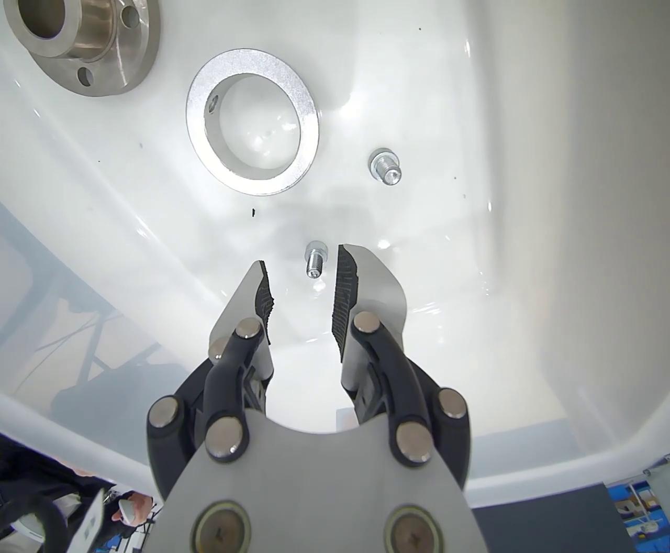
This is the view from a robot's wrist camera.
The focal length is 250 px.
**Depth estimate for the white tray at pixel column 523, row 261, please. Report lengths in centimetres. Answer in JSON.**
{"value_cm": 14.0}

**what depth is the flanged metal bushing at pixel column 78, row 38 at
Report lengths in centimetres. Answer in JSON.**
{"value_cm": 7.0}

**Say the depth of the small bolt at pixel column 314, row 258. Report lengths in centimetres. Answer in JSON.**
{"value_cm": 13.3}

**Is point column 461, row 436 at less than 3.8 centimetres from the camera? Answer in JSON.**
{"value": false}

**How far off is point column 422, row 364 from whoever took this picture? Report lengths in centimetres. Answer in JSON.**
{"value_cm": 20.7}

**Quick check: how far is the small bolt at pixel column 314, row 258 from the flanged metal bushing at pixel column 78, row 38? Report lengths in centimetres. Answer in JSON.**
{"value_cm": 11.7}

